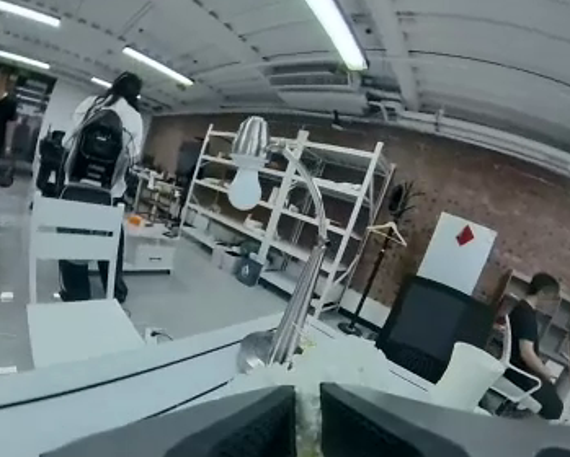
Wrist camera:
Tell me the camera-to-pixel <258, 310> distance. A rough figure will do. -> From the lens, pixel <258, 310> is about 2.3 meters away.
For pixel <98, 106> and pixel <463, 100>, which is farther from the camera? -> When pixel <98, 106> and pixel <463, 100> are compared by camera distance, the farther is pixel <463, 100>.
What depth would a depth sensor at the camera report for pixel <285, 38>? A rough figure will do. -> In camera coordinates, pixel <285, 38> has a depth of 2.5 meters.
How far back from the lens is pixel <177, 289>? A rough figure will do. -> Pixel <177, 289> appears at a camera distance of 2.2 meters.
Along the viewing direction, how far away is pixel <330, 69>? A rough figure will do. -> From the viewpoint of this photo, pixel <330, 69> is 2.4 meters away.
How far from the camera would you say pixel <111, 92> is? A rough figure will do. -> In camera coordinates, pixel <111, 92> has a depth of 1.3 meters.
